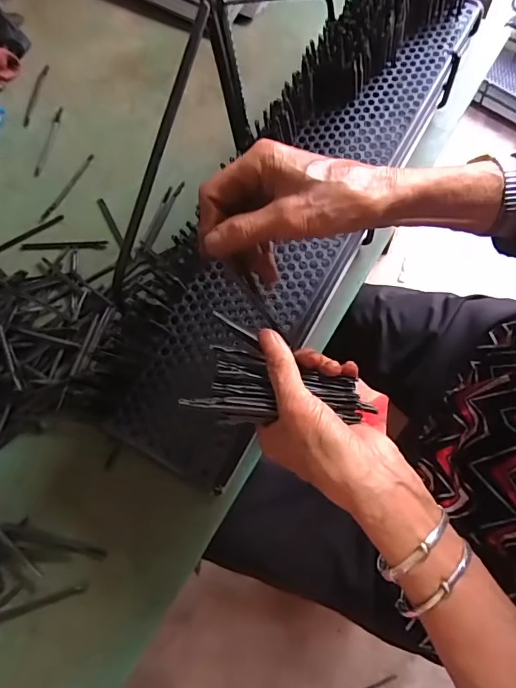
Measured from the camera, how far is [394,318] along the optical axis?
21.15 inches

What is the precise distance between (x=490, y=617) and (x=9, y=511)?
430 mm

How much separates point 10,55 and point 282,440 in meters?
0.666

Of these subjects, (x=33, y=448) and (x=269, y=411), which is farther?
(x=33, y=448)

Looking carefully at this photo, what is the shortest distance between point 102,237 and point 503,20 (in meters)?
1.410

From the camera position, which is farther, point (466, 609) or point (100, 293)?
point (100, 293)

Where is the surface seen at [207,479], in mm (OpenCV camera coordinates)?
(-39, 108, 377)

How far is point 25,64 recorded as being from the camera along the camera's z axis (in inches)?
25.40

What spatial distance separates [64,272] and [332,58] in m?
0.370

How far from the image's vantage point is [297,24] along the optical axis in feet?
1.973

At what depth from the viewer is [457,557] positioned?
271 mm

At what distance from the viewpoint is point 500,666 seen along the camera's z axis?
25.2 cm

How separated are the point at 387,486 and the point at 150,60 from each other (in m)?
0.626

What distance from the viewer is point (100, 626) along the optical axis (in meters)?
0.426

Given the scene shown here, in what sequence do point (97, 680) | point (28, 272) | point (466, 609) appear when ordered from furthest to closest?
1. point (28, 272)
2. point (97, 680)
3. point (466, 609)

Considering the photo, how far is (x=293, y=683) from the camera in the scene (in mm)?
920

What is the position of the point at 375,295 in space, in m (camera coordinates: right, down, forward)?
(0.153, -0.064, 0.564)

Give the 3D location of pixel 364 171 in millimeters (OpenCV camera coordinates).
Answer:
(71, -116, 288)

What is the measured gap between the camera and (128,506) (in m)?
0.454

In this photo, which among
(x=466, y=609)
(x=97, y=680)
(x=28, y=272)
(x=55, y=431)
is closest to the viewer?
(x=466, y=609)

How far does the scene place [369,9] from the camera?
0.433 metres

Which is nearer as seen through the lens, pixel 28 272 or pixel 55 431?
pixel 55 431

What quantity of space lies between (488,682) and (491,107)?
4.682ft
